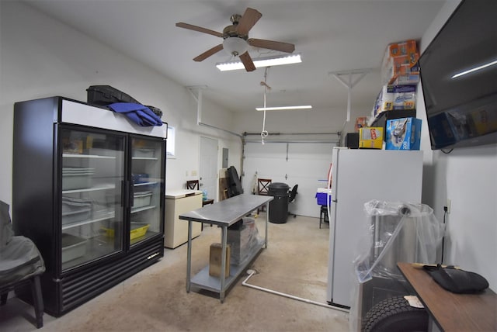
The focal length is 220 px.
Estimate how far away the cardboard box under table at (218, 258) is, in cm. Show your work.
Endpoints: (219, 243), (218, 277)
True size ~ 39.0 cm
Apparent size = sqrt((219 - 218)**2 + (277 - 243)**2) = 34 px
Distance = focal length * true size / apparent size = 220 * 39.0 / 34 = 252.4 cm
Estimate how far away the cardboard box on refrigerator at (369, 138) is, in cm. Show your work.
Endpoints: (358, 138), (383, 138)
True size ~ 23.9 cm
Apparent size = 383 - 358 = 25 px
Distance = focal length * true size / apparent size = 220 * 23.9 / 25 = 210.3 cm
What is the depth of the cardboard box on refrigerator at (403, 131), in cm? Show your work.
Endpoints: (385, 133), (421, 133)
True size ~ 31.9 cm
Apparent size = 421 - 385 = 36 px
Distance = focal length * true size / apparent size = 220 * 31.9 / 36 = 194.9 cm
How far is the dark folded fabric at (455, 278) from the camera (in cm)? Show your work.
Endpoints: (423, 268), (489, 286)
True size ~ 33.8 cm
Apparent size = sqrt((489 - 423)**2 + (286 - 268)**2) = 68 px
Distance = focal length * true size / apparent size = 220 * 33.8 / 68 = 109.4 cm
